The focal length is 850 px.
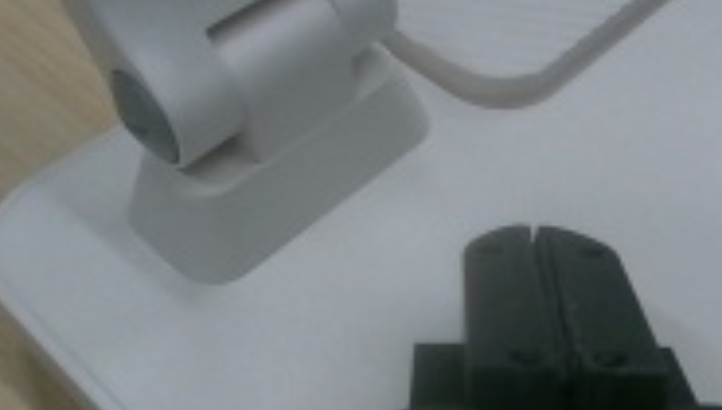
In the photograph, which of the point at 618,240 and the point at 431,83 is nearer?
the point at 618,240

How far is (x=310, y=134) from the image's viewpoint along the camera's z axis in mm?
123

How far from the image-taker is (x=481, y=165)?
0.134m

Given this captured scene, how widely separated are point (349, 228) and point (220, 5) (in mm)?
37

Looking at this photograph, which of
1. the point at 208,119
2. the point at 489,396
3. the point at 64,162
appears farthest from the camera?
the point at 64,162

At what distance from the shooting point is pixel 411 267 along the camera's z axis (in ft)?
0.403

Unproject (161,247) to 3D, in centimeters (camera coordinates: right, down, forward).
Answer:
(-2.8, 0.6, 12.5)

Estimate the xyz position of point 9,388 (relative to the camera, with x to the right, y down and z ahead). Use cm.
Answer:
(-5.2, 2.8, 13.2)

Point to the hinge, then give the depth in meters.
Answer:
(251,87), 0.112 meters

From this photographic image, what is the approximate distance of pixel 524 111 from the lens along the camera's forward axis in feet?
0.463

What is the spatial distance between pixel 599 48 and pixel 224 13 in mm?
70

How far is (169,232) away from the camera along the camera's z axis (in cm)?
12.3

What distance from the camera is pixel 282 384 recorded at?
0.369ft

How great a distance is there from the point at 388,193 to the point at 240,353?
0.034 meters

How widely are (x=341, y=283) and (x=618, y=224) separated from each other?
4.3 centimetres

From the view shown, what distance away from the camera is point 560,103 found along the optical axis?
14.1 centimetres

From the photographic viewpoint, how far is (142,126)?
0.366ft

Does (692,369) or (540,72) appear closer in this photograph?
(692,369)
